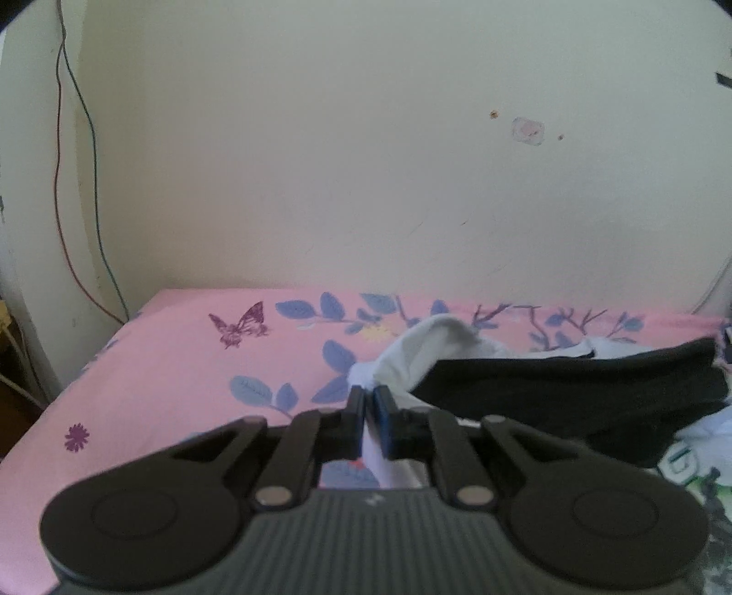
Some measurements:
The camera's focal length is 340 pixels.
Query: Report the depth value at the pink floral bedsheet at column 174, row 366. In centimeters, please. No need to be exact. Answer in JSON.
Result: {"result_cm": 23}
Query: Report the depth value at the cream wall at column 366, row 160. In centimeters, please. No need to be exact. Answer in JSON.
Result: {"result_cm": 28}
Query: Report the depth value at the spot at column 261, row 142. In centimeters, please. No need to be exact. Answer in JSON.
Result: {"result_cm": 27}
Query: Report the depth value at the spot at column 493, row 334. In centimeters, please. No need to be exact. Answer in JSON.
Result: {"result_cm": 32}
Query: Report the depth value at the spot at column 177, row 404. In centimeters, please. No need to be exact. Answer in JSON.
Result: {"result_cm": 19}
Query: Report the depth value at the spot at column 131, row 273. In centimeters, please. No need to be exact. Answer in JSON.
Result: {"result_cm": 33}
